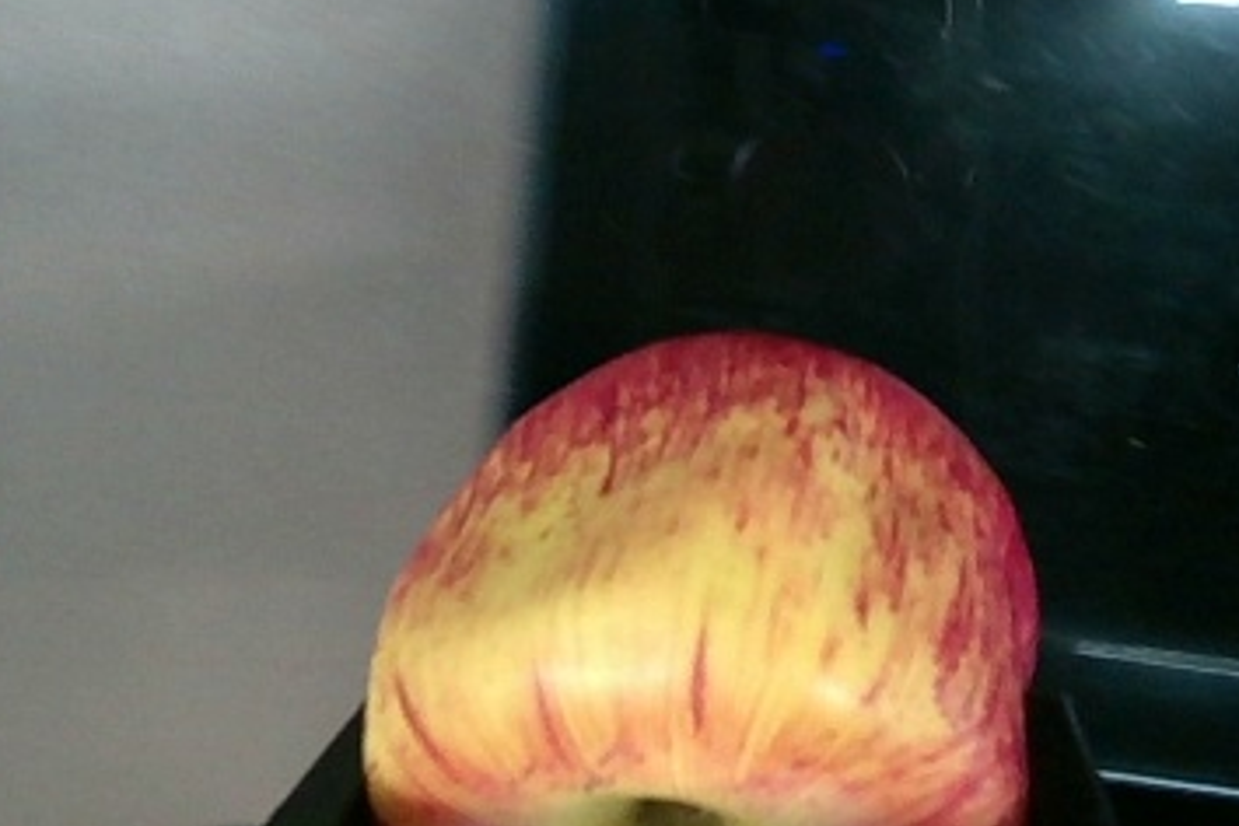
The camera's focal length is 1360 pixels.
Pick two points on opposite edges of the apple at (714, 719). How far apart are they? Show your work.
Physical size: about 6.1 cm
Endpoints: (365, 719), (1027, 719)
Size in the image = 1027 - 365 = 662 px
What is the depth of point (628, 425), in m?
0.133
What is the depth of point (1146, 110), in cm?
31.4
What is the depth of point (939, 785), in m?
0.114
